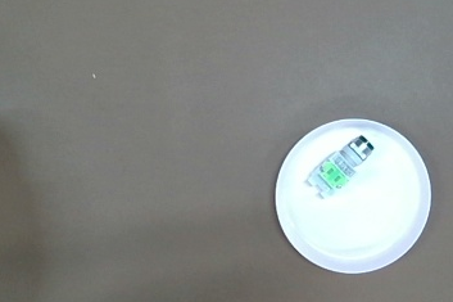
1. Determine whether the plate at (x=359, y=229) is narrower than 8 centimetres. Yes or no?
no
